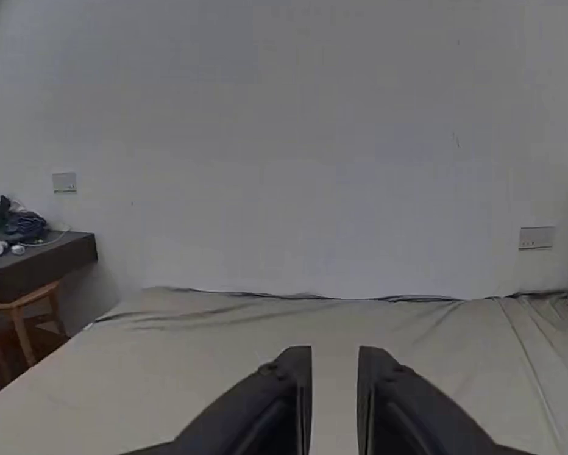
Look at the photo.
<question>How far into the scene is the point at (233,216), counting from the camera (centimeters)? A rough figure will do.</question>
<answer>139cm</answer>
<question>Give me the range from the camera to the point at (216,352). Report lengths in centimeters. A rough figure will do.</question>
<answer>103cm</answer>
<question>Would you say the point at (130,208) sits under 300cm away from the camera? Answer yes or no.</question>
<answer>yes</answer>
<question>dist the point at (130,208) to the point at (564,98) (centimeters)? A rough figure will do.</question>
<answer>194cm</answer>
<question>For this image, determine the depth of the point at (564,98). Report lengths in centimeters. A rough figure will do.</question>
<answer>104cm</answer>
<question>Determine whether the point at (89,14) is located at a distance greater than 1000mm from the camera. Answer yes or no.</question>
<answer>yes</answer>
